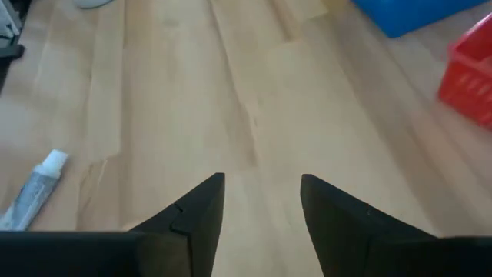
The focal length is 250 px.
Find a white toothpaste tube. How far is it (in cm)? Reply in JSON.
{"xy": [38, 188], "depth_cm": 25.1}
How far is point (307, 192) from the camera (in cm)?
9.6
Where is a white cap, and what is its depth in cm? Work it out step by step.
Position in the image: (54, 162)
Edges: (49, 170), (60, 151)
Size in the image = √((60 - 49)² + (170 - 151)²) = 22 px
Actual size ≈ 2.2 cm
Distance from the camera = focal length × actual size / size in the image = 250 × 2.2 / 22 = 25.0 cm
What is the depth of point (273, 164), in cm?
22.6
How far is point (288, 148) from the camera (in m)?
0.230
